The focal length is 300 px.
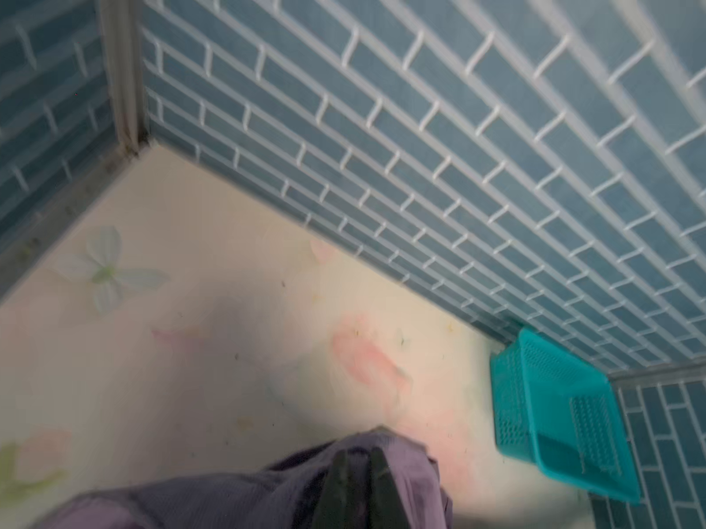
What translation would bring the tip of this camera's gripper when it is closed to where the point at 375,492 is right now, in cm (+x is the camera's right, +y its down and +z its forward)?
(0.5, -0.6, -2.1)

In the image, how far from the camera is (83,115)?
423mm

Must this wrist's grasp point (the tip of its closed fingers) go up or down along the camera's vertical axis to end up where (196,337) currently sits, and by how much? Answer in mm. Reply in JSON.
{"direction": "down", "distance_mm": 37}

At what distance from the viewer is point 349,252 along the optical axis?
625 mm

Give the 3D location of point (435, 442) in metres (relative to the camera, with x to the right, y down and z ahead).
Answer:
(0.155, 0.313, 0.531)

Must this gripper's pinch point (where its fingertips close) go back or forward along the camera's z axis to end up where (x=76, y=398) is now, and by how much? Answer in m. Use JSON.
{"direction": "forward", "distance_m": 0.231}

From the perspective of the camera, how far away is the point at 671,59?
0.307 m

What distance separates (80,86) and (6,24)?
0.369 feet

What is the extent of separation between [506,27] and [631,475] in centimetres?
82.6

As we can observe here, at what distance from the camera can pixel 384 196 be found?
0.511m

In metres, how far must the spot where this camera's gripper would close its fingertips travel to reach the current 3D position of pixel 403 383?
0.495

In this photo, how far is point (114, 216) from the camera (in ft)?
1.395

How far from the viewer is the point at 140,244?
426mm

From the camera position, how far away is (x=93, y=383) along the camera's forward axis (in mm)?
334

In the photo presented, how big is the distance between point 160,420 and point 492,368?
664 millimetres

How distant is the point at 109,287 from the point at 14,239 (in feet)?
0.446

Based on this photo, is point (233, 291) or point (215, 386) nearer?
point (215, 386)

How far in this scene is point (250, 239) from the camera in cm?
51.8

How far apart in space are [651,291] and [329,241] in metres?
0.612

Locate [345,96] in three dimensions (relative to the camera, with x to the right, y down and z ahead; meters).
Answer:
(-0.009, -0.205, 0.408)

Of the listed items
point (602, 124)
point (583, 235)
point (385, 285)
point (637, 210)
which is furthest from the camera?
point (385, 285)

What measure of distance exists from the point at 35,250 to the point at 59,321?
11.4 centimetres

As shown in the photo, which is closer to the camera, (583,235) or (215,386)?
(215,386)

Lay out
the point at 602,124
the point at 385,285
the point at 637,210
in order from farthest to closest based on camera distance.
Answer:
1. the point at 385,285
2. the point at 637,210
3. the point at 602,124

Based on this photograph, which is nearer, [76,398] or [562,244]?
[76,398]

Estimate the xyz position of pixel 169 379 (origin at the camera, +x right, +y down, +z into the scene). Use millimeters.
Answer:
(-232, 137, 371)

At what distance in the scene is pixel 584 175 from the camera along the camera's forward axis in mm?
408
